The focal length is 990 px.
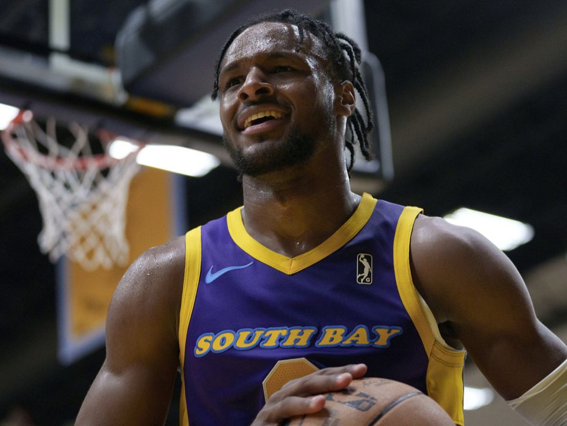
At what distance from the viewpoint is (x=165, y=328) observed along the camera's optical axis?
8.31 feet

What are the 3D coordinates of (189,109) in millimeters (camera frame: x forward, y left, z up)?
(6046, 570, 627)

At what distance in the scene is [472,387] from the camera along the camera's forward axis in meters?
15.6

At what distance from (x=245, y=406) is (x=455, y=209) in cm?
981

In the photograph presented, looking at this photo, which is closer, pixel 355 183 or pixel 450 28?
pixel 355 183

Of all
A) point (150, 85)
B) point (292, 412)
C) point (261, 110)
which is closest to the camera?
point (292, 412)

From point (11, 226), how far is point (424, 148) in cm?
553

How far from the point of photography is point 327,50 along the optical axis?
281 centimetres

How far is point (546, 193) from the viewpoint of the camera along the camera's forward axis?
11.9 m

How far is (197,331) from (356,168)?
3.80 m

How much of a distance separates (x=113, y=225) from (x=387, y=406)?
5567mm

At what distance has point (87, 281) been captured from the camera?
837 centimetres

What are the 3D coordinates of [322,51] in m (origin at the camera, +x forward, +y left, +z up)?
(2.77, -0.11, 0.45)

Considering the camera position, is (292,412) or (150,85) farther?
(150,85)

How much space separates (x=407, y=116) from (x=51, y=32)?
443 cm

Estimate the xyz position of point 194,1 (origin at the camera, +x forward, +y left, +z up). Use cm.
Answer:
(542, 49, 115)

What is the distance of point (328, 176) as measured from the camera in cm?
269

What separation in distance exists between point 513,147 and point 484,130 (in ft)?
2.44

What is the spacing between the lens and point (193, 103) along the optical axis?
19.6 ft

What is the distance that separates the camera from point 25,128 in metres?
7.48

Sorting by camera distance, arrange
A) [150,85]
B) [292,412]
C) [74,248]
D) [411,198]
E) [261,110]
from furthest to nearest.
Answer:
[411,198] → [74,248] → [150,85] → [261,110] → [292,412]

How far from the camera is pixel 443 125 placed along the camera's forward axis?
392 inches

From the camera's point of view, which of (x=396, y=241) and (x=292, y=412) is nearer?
(x=292, y=412)
